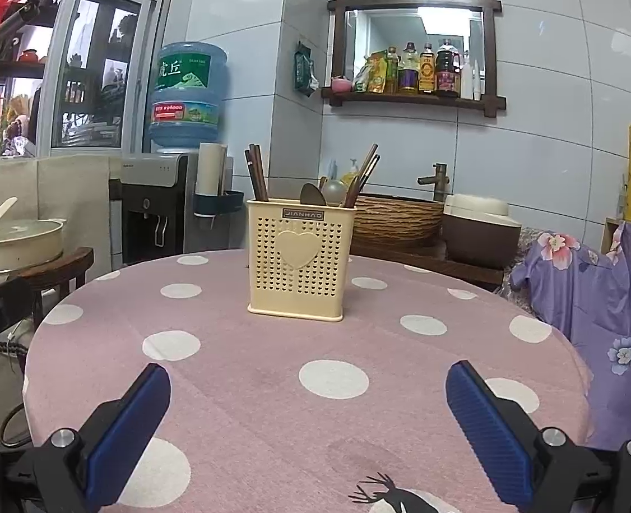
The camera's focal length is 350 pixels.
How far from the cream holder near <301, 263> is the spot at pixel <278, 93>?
Roughly 917 millimetres.
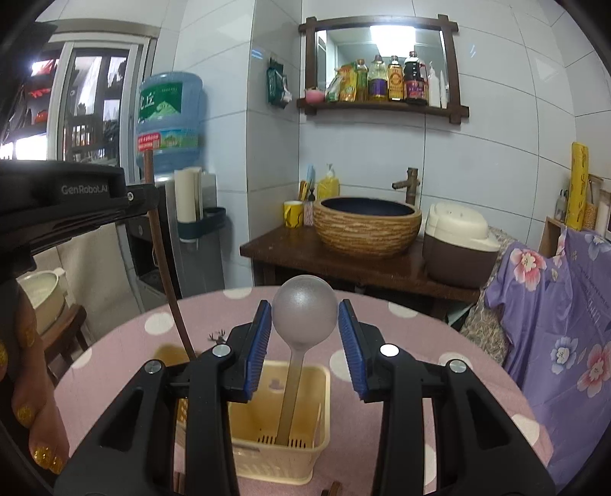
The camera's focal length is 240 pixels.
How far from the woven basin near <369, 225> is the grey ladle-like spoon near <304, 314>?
Roughly 557 millimetres.
